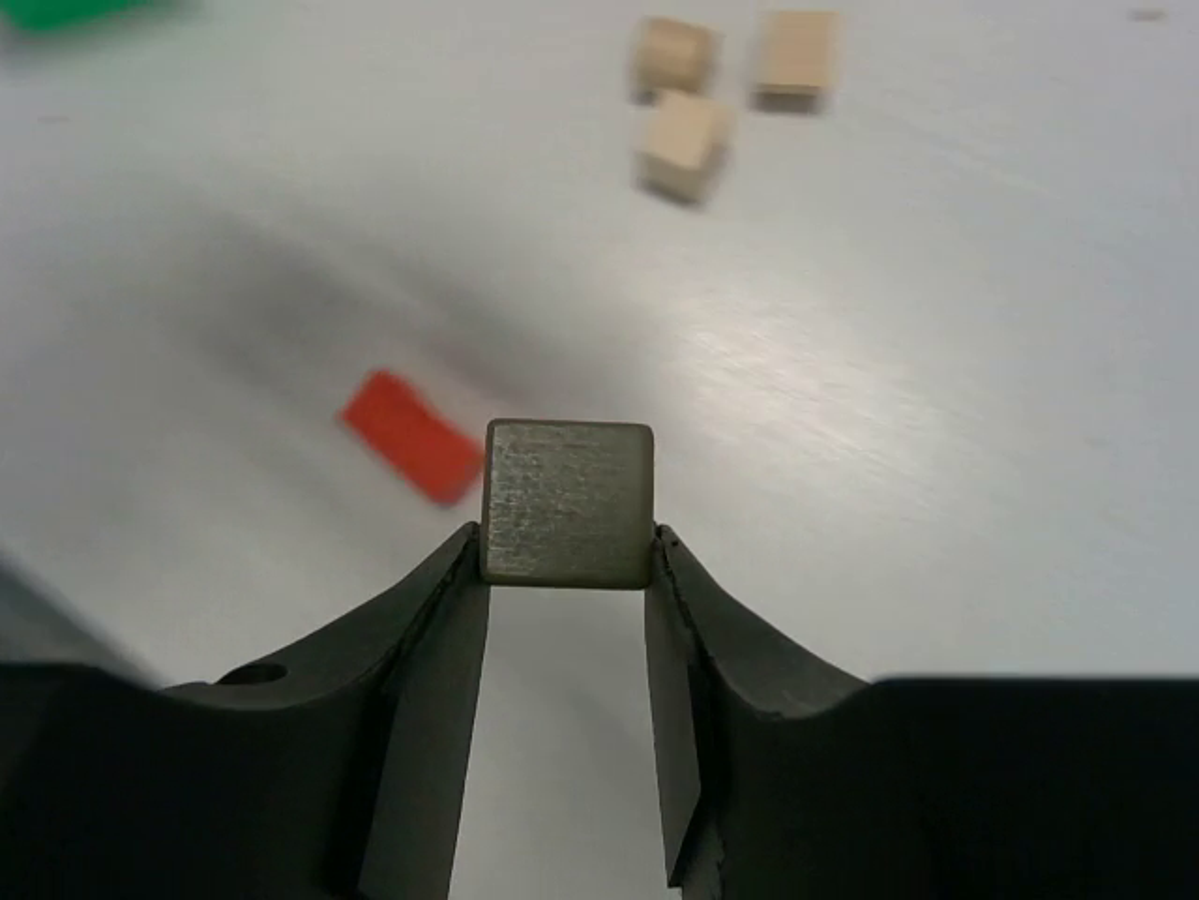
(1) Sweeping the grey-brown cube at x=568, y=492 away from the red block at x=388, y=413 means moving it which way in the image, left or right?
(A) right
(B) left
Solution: (A)
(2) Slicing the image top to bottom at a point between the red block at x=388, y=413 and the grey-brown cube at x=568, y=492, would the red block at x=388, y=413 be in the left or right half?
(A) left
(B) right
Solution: (A)
